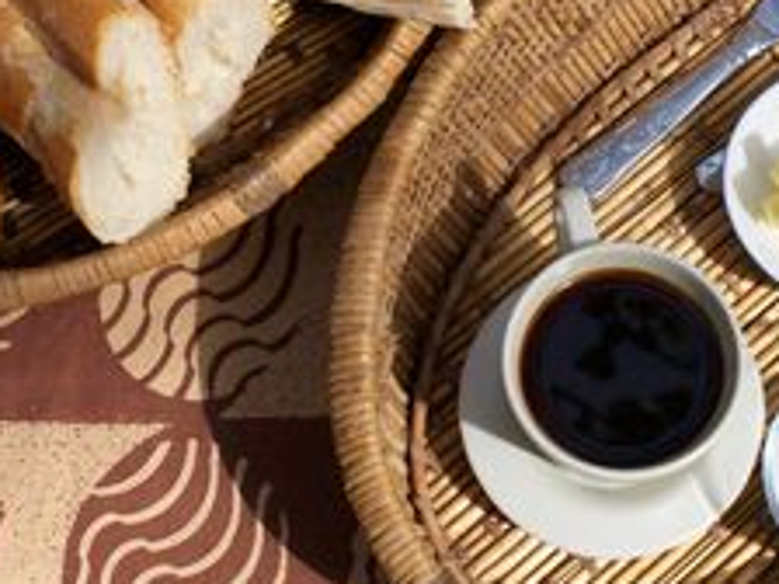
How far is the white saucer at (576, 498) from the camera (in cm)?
81.1
